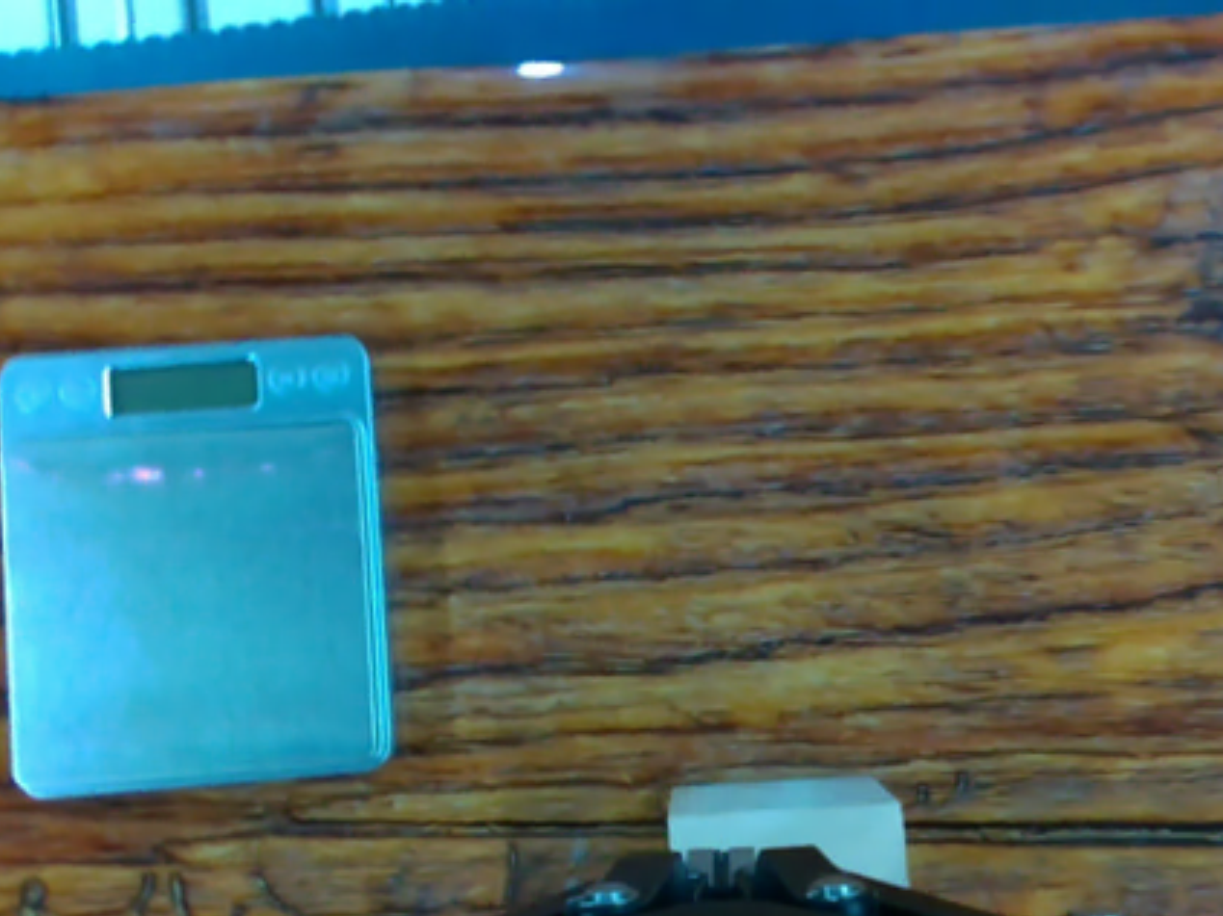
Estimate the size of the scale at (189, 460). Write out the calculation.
True size ≈ 12.5 cm
Edge pixels: (181, 348), (204, 784)
Size in the image = √((204 − 181)² + (784 − 348)²) = 437 px
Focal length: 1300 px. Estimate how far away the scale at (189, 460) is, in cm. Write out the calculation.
Depth = focal length × true size / size in the image = 1300 × 12.5 / 437 = 37.2 cm
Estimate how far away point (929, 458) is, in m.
0.393
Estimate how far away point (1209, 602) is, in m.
0.391
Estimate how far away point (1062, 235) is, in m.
0.398
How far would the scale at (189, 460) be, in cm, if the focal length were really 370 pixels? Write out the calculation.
Depth = focal length × true size / size in the image = 370 × 12.5 / 437 = 10.6 cm
